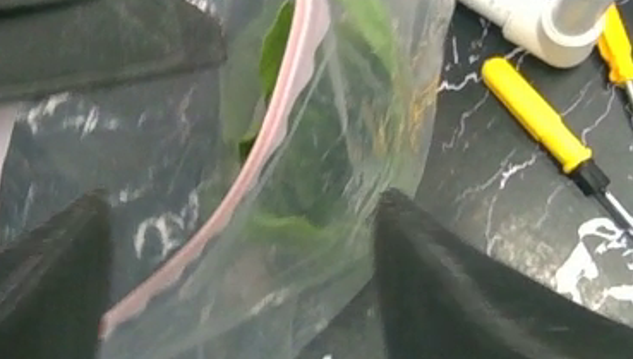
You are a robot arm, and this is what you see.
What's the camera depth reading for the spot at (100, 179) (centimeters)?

19.7

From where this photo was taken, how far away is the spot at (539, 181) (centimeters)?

46.0

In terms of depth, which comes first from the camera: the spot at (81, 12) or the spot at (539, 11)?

spot at (81, 12)

